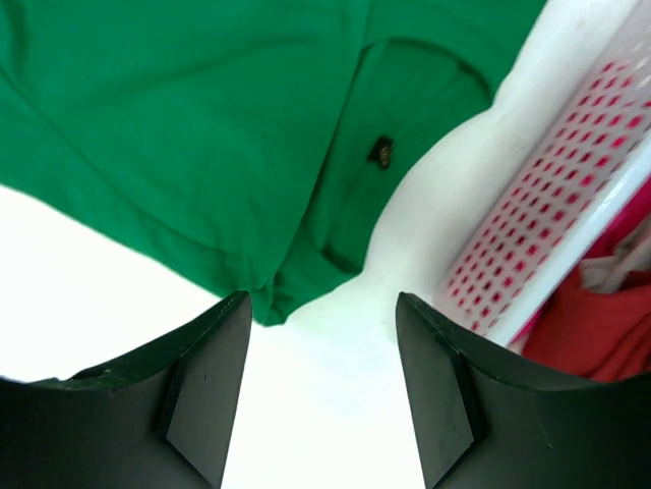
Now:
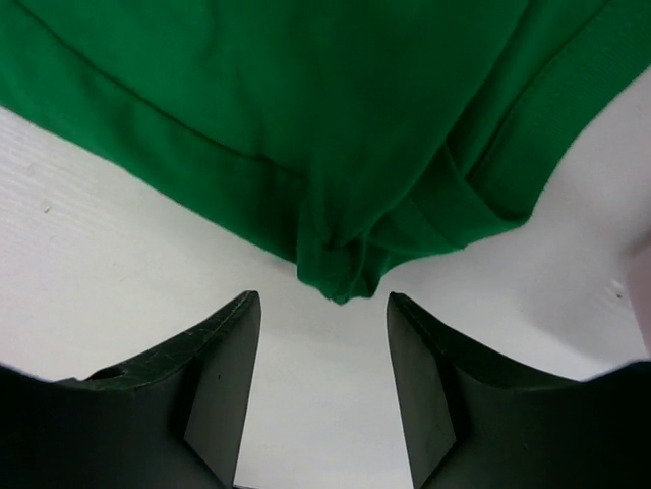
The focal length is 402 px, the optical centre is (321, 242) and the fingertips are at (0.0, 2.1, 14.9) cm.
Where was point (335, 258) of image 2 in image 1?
[257, 297]
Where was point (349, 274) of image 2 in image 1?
[262, 307]
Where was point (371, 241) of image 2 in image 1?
[279, 290]
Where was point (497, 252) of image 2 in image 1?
[354, 295]
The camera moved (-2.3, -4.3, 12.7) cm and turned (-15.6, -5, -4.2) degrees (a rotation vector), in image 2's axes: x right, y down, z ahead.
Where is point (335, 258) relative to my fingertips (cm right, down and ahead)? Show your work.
Match in image 1: (257, 297)
Lens distortion: small
Without the rotation = (257, 297) rotated by (15.6, 5, 4.2) degrees = (293, 183)
Shift in y = 183 - 258 = -75 px
Pixels from centre = 183 - 242 = -59 px
Depth = (focal length * move down - pixels from centre * move ahead) / shift = (402 * (-4.3) - (-59) * 12.7) / (-75) = (-1728.6 - (-749.3)) / (-75) = -979.3 / (-75) = 13.1 cm
Right of the camera = (x - centre x) * depth / focal length = (335 - 321) * 13.1 / 402 = 0.5 cm
Down from the camera = (y - centre y) * depth / focal length = (258 - 242) * 13.1 / 402 = 0.5 cm
Offset = (right, down, depth) - fingertips = (0.5, 0.5, 13.1) - (0.0, 2.1, 14.9) = (0.5, -1.6, -1.8) cm
Is that point where the fingertips would close? no
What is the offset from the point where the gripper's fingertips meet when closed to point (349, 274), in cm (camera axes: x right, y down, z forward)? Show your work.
Match in image 1: (262, 307)
Lens distortion: small
Without the rotation = (262, 307) rotated by (15.6, 5, 4.2) degrees = (297, 194)
Shift in y = 194 - 274 = -80 px
Pixels from centre = 194 - 242 = -48 px
Depth = (focal length * move down - pixels from centre * move ahead) / shift = (402 * (-4.3) - (-48) * 12.7) / (-80) = (-1728.6 - (-609.6)) / (-80) = -1119 / (-80) = 14.0 cm
Right of the camera = (x - centre x) * depth / focal length = (349 - 321) * 14.0 / 402 = 1.0 cm
Down from the camera = (y - centre y) * depth / focal length = (274 - 242) * 14.0 / 402 = 1.1 cm
Offset = (right, down, depth) - fingertips = (1.0, 1.1, 14.0) - (0.0, 2.1, 14.9) = (1.0, -1.0, -0.9) cm
Is that point where the fingertips would close? maybe
